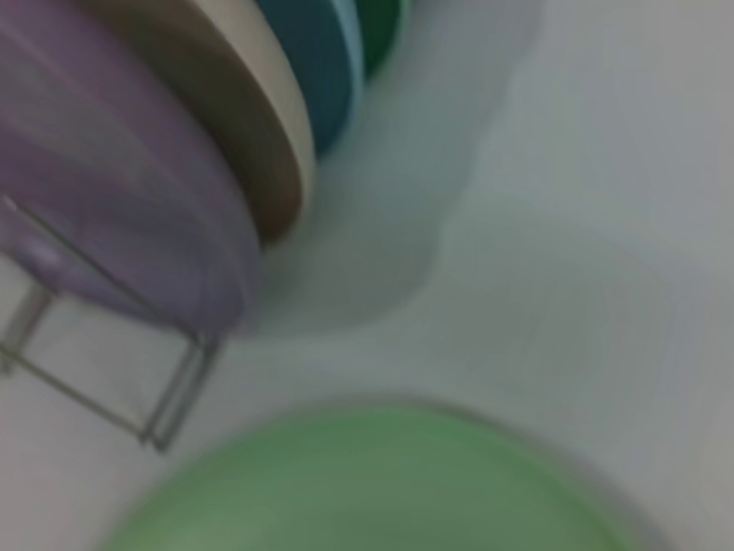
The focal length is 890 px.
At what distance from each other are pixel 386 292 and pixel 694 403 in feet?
0.360

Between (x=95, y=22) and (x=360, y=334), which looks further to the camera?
(x=360, y=334)

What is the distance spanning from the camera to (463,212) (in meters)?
0.324

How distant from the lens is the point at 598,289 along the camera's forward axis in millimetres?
292

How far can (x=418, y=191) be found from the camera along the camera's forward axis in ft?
1.098

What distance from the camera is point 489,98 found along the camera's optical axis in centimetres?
34.6

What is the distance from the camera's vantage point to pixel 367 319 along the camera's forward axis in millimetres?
314

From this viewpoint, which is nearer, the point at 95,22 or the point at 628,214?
the point at 95,22

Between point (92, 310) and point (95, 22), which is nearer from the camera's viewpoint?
point (95, 22)

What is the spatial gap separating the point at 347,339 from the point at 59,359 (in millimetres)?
115

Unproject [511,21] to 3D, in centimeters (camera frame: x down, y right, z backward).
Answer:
(-10.3, 5.8, -36.2)

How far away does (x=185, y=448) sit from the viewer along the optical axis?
0.312 meters

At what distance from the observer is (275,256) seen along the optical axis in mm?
340

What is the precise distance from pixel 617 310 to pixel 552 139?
0.245 ft

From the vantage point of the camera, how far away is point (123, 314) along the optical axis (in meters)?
0.342

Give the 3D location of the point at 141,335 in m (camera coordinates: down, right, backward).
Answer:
(0.022, -0.084, -0.341)

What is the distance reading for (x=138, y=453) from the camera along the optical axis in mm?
317

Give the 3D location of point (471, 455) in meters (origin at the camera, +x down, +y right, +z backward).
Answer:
(0.056, 0.032, -0.277)

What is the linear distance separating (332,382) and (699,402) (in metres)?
0.119

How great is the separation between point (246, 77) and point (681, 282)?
15.2cm

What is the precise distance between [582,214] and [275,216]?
0.347 ft
